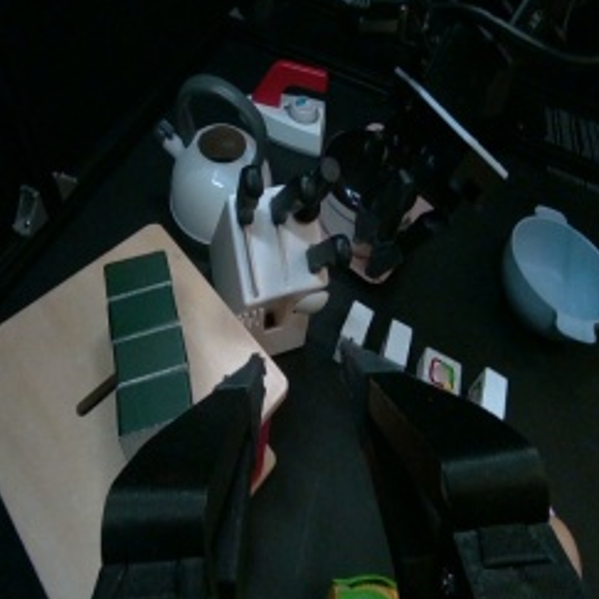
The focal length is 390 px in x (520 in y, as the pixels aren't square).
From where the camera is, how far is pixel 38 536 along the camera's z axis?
19.6cm

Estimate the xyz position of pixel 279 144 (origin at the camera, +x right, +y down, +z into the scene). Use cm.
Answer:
(-2.8, -16.5, 55.1)

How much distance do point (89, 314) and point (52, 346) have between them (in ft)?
0.086

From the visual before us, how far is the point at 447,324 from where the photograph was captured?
44.5 centimetres

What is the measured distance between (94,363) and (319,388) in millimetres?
210

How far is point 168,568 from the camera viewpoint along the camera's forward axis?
2.68 inches

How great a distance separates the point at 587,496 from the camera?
37.1 centimetres

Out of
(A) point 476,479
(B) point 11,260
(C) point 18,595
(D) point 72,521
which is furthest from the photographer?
(B) point 11,260

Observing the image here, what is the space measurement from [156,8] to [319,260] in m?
0.391

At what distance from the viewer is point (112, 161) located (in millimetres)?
473

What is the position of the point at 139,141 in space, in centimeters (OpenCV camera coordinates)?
(-21.2, -15.6, 50.8)

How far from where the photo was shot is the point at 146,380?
0.201 meters

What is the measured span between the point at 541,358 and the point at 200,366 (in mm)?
390

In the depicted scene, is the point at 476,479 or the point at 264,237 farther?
the point at 264,237

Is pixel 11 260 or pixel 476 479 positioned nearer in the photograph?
pixel 476 479

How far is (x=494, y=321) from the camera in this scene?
455 mm

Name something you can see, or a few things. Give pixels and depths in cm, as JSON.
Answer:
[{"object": "cutting board", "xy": [50, 393], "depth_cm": 22.8}, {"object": "kettle", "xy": [215, 176], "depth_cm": 40.9}, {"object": "blue bowl", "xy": [560, 260], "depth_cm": 49.0}]

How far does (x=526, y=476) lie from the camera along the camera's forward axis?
0.072 m
